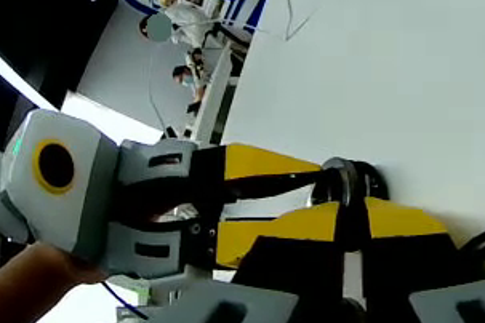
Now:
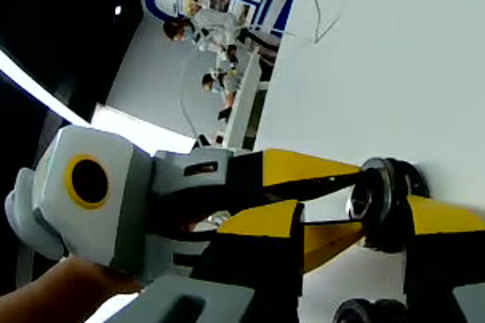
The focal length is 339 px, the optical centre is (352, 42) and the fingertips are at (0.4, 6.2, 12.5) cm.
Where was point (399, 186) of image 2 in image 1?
[358, 187]
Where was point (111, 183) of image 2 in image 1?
[77, 169]
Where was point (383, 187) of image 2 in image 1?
[342, 187]
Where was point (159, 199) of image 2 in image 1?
[123, 188]
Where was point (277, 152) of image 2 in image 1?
[241, 147]
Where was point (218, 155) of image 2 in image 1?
[183, 148]
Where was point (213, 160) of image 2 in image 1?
[178, 152]
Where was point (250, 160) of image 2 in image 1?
[213, 154]
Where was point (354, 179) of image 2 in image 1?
[315, 178]
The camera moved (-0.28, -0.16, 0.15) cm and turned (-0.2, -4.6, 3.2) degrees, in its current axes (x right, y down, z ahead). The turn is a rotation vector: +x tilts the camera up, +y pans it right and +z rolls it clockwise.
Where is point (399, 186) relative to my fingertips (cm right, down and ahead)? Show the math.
In image 1: (358, 187)
Lens distortion: too large to triangulate
Depth: about 12.7 cm
Right of the camera: about 1.9 cm
Down from the camera: about 5.8 cm
Offset = (right, down, depth) - fingertips = (1.9, 5.8, 12.7) - (0.4, 6.2, 12.5) = (1.5, -0.4, 0.2) cm
Would the fingertips close on that exact spot? yes
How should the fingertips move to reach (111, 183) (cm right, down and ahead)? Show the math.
In image 1: (77, 169)
Lens distortion: too large to triangulate
Depth: about 13.1 cm
Right of the camera: about -12.4 cm
Down from the camera: about 7.2 cm
Offset = (right, down, depth) - fingertips = (-12.4, 7.2, 13.1) - (0.4, 6.2, 12.5) = (-12.8, 1.0, 0.6) cm
Would the fingertips close on that exact spot? no
